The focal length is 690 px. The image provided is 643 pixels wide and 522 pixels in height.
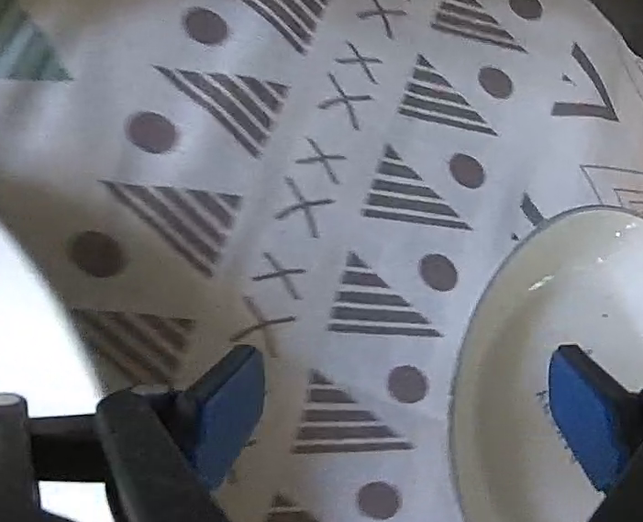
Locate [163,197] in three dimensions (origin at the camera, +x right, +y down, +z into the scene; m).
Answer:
(-0.052, -0.020, 0.219)

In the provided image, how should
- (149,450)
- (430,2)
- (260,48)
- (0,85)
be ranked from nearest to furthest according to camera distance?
(149,450)
(0,85)
(260,48)
(430,2)

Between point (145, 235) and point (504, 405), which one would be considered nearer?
point (145, 235)

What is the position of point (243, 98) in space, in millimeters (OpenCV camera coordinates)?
(-28, -56, 233)

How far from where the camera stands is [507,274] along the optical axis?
26.0cm

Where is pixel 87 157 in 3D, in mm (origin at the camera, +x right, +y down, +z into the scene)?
(-76, -32, 210)

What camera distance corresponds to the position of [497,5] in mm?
285

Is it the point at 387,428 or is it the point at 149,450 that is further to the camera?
the point at 387,428

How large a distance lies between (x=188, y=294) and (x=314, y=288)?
0.146ft

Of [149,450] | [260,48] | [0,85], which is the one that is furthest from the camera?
[260,48]

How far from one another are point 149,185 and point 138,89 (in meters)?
0.033

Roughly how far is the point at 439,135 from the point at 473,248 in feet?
0.155

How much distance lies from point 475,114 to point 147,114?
0.444 ft

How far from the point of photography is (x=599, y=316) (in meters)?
0.285

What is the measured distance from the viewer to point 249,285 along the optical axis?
0.227m

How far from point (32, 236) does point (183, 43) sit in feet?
0.278

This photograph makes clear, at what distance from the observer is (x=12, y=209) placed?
0.198 meters

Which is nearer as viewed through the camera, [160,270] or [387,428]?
[160,270]

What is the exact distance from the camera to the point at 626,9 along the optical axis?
0.322 m

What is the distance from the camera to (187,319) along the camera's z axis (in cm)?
21.6

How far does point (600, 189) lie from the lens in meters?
0.297

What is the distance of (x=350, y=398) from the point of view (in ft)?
0.776

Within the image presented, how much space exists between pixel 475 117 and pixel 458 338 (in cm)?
9.2
